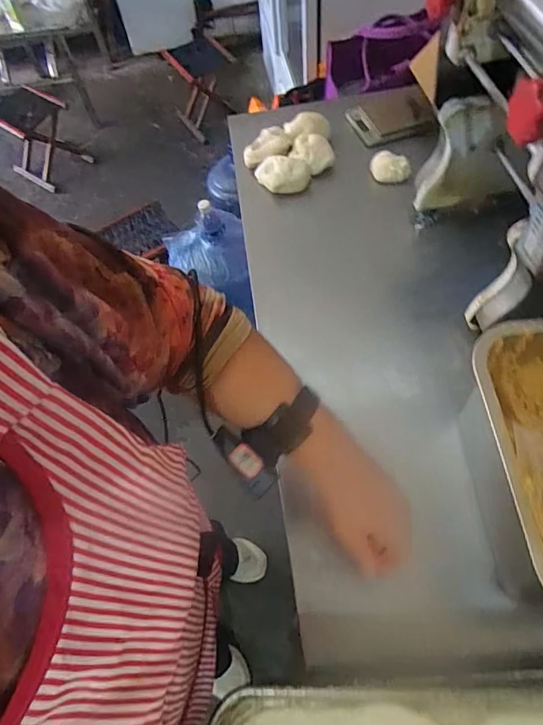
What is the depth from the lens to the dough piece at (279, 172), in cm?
76.7
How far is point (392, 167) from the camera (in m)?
0.74
